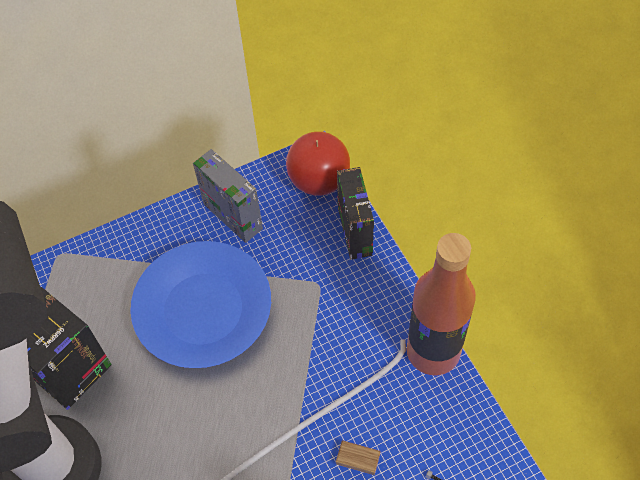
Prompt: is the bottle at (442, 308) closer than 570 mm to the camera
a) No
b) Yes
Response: a

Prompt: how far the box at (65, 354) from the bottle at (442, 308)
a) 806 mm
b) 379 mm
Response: b

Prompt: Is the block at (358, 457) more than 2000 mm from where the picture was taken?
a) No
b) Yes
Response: a

